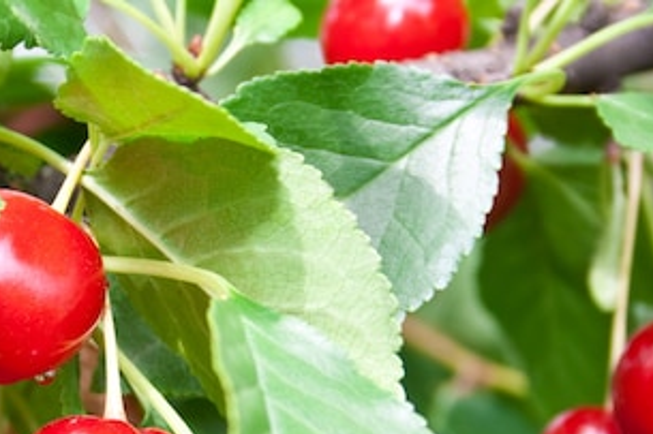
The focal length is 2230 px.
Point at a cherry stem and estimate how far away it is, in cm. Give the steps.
Position in the image: (626, 257)
Edges: (611, 368), (639, 152)
Span in pixels = √((639 − 611)² + (368 − 152)²) = 218 px
Real span ≈ 3.1 cm
Distance = focal length × real span / span in pixels = 2230 × 3.1 / 218 = 31.7 cm
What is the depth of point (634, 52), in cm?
32.1
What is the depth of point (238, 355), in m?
0.208
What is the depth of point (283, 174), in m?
0.229
